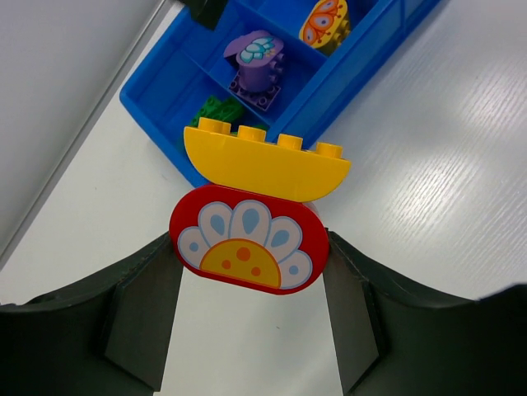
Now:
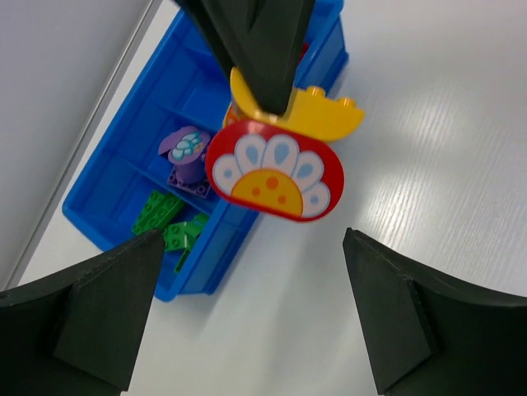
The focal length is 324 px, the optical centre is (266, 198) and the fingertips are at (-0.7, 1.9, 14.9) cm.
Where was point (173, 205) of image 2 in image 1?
[229, 113]
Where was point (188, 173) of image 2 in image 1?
[253, 79]
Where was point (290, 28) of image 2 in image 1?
out of view
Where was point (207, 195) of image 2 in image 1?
[268, 109]
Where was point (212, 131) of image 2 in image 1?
[289, 37]
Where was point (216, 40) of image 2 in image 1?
out of view
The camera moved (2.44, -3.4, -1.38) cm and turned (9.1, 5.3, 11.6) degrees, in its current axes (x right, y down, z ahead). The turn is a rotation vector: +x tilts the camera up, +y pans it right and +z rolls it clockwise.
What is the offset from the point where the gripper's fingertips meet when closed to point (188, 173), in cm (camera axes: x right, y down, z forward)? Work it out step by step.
Same point in image 1: (253, 79)
Lens distortion: small
Without the rotation = (253, 79) rotated by (-9.1, -5.3, -11.6) degrees = (206, 141)
Parallax in y = 141 - 173 = -32 px
Pixels from centre = 141 - 198 = -57 px
Depth = (focal length · move down - pixels from centre · move ahead) / parallax = (324 · (-3.4) - (-57) · (-1.38)) / (-32) = (-1101.6 - 78.66) / (-32) = -1180.26 / (-32) = 36.9 cm
Right of the camera = (x - centre x) · depth / focal length = (188 - 266) · 36.9 / 324 = -8.9 cm
Down from the camera = (y - centre y) · depth / focal length = (173 - 198) · 36.9 / 324 = -2.8 cm
Offset = (right, down, depth) - fingertips = (-8.9, -2.8, 36.9) - (-0.7, 1.9, 14.9) = (-8.2, -4.7, 22.0) cm
If I closed now, would that point be between the fingertips? no
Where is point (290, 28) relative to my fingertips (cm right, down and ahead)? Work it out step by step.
Same point in image 1: out of view, so can't triangulate
Depth ≈ 13.5 cm
Right of the camera = (x - centre x) · depth / focal length = (290 - 266) · 13.5 / 324 = 1.0 cm
Down from the camera = (y - centre y) · depth / focal length = (28 - 198) · 13.5 / 324 = -7.1 cm
Offset = (right, down, depth) - fingertips = (1.0, -7.1, 13.5) - (-0.7, 1.9, 14.9) = (1.7, -9.0, -1.4) cm
If I closed now, would that point be between the fingertips? no
